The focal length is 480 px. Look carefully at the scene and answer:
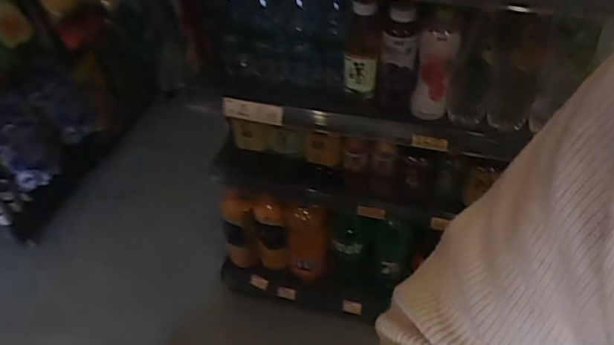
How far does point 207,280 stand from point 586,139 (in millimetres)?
1344

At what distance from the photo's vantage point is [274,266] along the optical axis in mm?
1296

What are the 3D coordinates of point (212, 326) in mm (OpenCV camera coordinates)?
(-272, 444, 1375)

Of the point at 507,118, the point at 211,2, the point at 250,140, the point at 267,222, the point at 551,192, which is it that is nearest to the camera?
the point at 551,192

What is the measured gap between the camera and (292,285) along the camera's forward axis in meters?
1.303

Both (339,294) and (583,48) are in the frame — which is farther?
(339,294)

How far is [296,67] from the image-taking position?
0.908 meters

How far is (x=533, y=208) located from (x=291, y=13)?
714 millimetres

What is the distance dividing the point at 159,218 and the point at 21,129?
0.560 m

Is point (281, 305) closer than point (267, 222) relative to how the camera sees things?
No

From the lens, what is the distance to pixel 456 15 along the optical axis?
0.682 meters

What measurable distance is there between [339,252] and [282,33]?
1.827ft

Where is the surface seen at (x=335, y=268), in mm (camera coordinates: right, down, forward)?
(73, 243, 1210)

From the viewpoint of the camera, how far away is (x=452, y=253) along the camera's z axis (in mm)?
276

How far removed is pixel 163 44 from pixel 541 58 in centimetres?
67.2

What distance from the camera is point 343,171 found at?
3.318 ft

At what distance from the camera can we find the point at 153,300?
148.0 cm

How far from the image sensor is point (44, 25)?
1.455m

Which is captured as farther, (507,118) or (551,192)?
(507,118)

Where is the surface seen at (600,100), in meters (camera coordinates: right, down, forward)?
(0.117, -0.028, 0.188)

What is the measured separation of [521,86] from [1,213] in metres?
1.481

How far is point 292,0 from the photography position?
0.832 m

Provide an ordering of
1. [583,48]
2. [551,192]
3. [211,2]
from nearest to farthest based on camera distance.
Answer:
[551,192] → [583,48] → [211,2]
